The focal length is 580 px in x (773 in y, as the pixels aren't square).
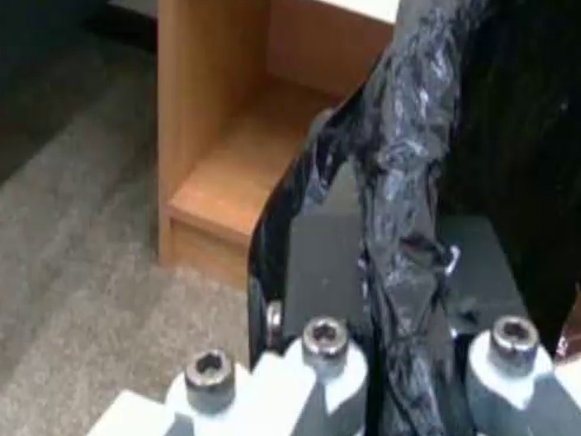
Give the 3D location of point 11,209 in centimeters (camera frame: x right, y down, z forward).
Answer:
(-33.2, -0.8, 70.8)

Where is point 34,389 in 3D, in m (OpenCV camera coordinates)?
(-0.236, 0.120, 0.552)

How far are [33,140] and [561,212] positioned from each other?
75.7 centimetres

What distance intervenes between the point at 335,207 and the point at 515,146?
81 millimetres

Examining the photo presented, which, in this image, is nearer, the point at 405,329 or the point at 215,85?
the point at 405,329

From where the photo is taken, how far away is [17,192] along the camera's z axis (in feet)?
2.399

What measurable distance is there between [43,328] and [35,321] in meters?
0.012

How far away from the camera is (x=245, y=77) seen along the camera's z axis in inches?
30.68

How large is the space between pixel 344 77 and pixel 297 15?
0.095 m

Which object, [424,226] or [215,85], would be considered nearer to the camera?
[424,226]

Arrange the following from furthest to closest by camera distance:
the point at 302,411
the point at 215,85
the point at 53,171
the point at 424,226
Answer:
the point at 53,171, the point at 215,85, the point at 424,226, the point at 302,411

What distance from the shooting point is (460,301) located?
10.1 centimetres

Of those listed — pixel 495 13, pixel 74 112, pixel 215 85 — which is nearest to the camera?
pixel 495 13

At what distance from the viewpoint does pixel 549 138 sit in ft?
0.590

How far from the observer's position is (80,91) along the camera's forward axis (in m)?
0.901

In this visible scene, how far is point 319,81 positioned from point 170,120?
0.320 metres

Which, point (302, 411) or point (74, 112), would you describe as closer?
point (302, 411)

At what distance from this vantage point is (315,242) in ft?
0.372

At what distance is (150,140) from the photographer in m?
0.838

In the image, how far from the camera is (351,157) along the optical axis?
131 millimetres

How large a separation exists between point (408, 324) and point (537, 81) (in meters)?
0.099

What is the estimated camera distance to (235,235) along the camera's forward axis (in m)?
0.628

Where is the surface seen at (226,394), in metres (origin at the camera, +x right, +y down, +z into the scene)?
(-0.009, 0.020, 0.087)
